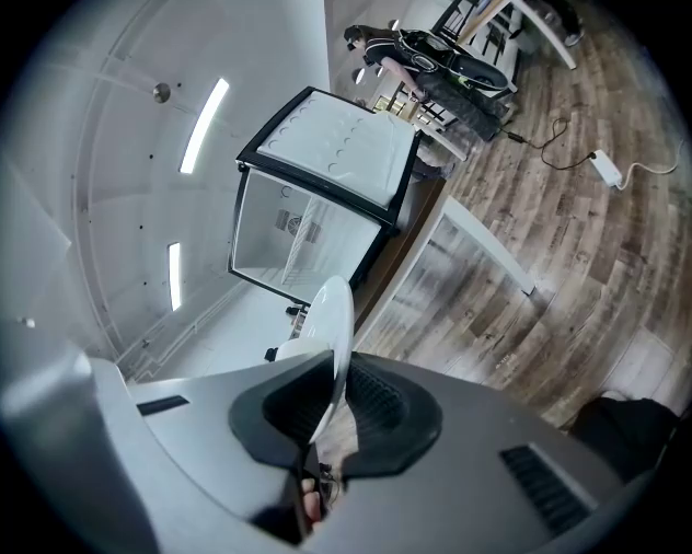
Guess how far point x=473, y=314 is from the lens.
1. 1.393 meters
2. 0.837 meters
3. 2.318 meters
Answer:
2. 0.837 meters
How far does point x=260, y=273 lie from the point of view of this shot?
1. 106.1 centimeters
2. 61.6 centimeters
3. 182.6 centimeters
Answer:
2. 61.6 centimeters
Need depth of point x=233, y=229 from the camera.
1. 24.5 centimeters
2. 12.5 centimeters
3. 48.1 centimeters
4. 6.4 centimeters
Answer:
3. 48.1 centimeters
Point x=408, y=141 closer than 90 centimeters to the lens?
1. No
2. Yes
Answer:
2. Yes
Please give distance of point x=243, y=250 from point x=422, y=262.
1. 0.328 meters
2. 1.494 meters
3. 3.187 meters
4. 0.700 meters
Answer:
2. 1.494 meters
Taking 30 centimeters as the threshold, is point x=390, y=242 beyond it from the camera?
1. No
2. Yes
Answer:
2. Yes
